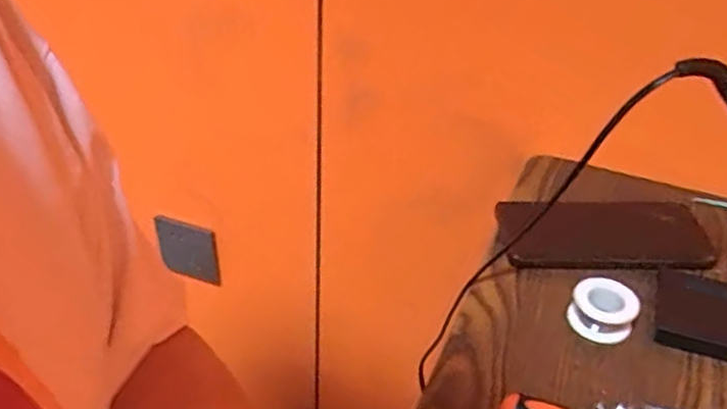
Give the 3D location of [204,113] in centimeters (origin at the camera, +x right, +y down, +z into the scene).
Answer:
(-18.8, -10.7, 85.5)

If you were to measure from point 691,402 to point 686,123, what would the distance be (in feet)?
0.64

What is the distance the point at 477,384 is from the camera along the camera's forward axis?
42.4cm

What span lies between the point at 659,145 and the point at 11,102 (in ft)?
1.49

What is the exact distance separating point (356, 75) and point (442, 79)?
0.10 metres

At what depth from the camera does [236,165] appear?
86.4 cm

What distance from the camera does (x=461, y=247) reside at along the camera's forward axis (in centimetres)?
82.8

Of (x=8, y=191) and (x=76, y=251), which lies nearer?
(x=8, y=191)

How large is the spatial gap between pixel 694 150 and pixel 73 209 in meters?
0.44

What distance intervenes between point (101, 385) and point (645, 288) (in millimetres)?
364

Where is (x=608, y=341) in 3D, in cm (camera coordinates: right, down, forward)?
(16.2, 9.0, 45.3)

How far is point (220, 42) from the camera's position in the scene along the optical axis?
817mm

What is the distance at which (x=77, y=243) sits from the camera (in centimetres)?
28.1

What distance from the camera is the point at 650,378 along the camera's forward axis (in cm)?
43.4

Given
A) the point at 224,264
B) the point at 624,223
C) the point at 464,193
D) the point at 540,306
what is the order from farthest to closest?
the point at 224,264 → the point at 464,193 → the point at 624,223 → the point at 540,306

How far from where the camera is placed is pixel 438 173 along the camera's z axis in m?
0.79

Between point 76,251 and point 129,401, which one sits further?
point 129,401

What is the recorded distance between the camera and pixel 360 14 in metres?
0.72

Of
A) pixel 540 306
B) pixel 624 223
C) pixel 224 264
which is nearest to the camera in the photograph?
pixel 540 306

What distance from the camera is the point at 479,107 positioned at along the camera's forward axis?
2.265 feet

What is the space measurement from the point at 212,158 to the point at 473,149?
0.33m

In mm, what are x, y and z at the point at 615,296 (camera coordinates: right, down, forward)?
(167, 61, 457)

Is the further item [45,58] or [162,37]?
[162,37]
